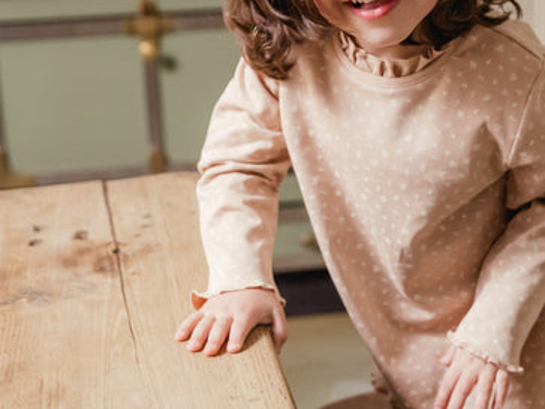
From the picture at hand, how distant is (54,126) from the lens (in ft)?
10.8

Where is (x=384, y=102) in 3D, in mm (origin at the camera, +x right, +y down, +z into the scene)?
(117, -107, 1487)

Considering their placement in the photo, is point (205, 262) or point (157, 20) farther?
point (157, 20)

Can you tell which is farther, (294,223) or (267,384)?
(294,223)

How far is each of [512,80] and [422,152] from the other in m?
0.12

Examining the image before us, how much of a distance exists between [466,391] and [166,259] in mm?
352

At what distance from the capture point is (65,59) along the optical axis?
10.7ft

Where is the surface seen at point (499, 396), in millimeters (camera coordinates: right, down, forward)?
(232, 196, 1435)

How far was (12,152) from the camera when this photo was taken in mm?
3304

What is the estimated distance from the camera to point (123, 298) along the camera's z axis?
4.69 feet

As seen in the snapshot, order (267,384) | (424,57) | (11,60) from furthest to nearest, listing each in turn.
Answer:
(11,60), (424,57), (267,384)

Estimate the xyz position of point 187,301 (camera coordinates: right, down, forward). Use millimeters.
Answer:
(-84, 97, 1423)

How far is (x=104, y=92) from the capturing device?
10.8 feet

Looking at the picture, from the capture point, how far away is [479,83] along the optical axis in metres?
1.45

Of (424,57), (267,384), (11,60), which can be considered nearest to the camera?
(267,384)

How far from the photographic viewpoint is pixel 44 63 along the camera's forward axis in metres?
3.27

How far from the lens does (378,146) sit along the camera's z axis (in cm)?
150

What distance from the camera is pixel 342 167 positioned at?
154cm

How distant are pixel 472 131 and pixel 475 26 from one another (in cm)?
11

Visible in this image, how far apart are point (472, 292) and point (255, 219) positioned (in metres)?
0.27

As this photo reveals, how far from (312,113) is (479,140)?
0.19 metres

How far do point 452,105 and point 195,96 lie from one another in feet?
6.29

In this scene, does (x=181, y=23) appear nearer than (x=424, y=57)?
No
